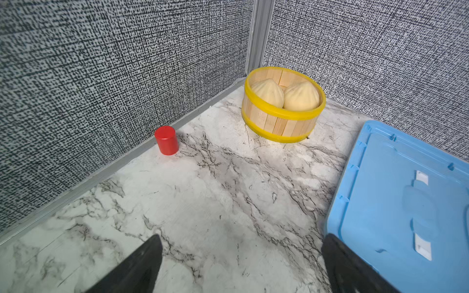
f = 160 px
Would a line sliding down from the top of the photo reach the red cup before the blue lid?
yes
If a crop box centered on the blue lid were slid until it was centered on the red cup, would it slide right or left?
left
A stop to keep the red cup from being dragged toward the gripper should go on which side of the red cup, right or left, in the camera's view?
right
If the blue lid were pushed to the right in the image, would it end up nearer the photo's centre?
no
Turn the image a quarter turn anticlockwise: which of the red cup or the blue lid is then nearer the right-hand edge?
the blue lid
